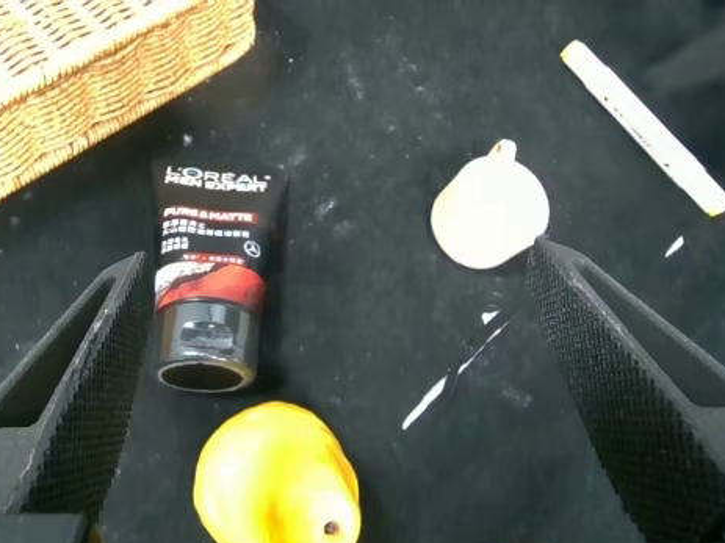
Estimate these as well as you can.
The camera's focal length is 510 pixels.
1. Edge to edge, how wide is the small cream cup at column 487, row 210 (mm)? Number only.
64
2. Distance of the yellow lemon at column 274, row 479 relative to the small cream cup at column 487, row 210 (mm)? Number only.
180
